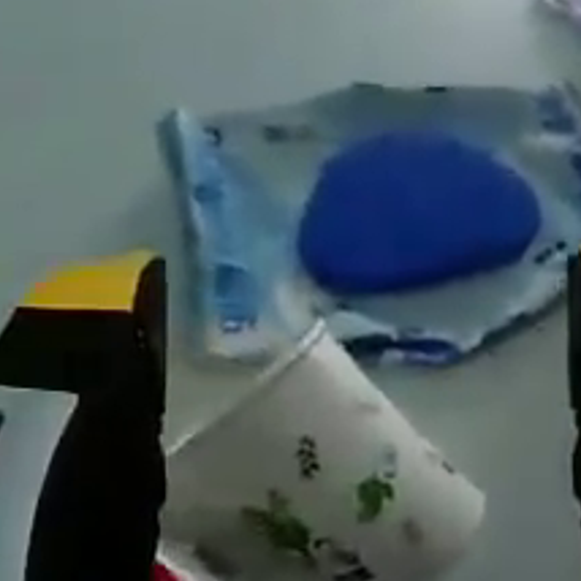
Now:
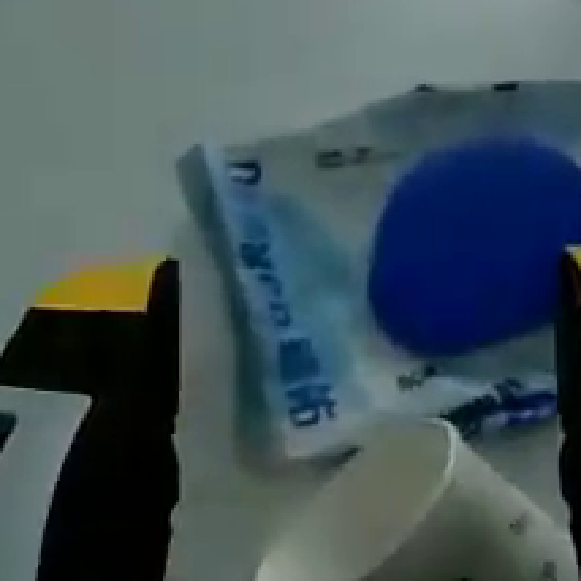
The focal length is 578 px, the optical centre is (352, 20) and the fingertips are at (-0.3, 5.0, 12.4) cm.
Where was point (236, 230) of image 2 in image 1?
[195, 175]
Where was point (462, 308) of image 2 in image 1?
[381, 264]
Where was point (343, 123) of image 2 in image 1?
[292, 108]
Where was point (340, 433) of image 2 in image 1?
[259, 342]
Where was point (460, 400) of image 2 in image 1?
[361, 332]
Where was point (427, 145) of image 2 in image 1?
[359, 131]
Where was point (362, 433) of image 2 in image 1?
[276, 344]
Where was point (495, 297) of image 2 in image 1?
[410, 258]
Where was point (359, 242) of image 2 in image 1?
[296, 202]
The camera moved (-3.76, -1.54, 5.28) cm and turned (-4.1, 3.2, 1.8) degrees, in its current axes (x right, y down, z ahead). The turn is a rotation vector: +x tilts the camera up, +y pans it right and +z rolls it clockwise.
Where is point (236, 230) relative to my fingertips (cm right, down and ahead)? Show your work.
Match in image 1: (195, 175)
Lens distortion: noticeable, but triangulation still works here
Without the rotation = (195, 175) rotated by (4.1, -3.2, -1.8) degrees = (167, 139)
Shift in y = 139 − 230 = -91 px
Pixels from centre = 139 − 20 = 119 px
Depth = (focal length × move down − pixels from centre × move ahead) / shift = (578 × (-1.54) − 119 × 5.28) / (-91) = (-890.12 − 628.32) / (-91) = -1518.44 / (-91) = 16.7 cm
Right of the camera ≈ -3.6 cm
Down from the camera ≈ 6.5 cm
From the fingertips = (right, down, depth) − fingertips = (-3.6, 6.5, 16.7) − (-0.3, 5.0, 12.4) = (-3.3, 1.5, 4.3) cm
If I closed now, would that point be between the fingertips? no
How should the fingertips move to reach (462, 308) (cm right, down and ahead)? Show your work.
Match in image 1: (381, 264)
Lens distortion: too large to triangulate
Estimated depth ≈ 17.2 cm
Right of the camera ≈ 3.6 cm
Down from the camera ≈ 9.5 cm
From the fingertips = (right, down, depth) − fingertips = (3.6, 9.5, 17.2) − (-0.3, 5.0, 12.4) = (3.9, 4.5, 4.8) cm
If I closed now, would that point be between the fingertips? no
